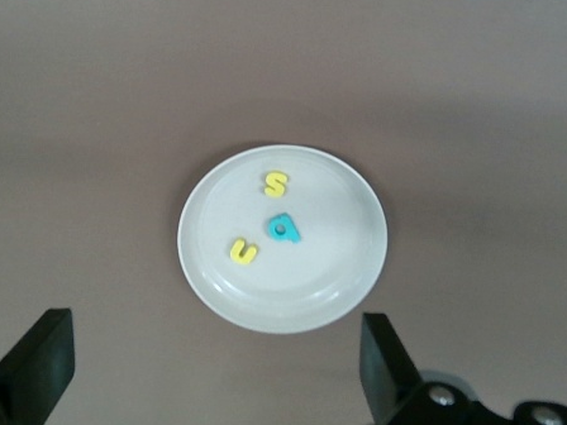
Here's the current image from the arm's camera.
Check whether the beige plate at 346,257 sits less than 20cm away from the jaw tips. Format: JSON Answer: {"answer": false}
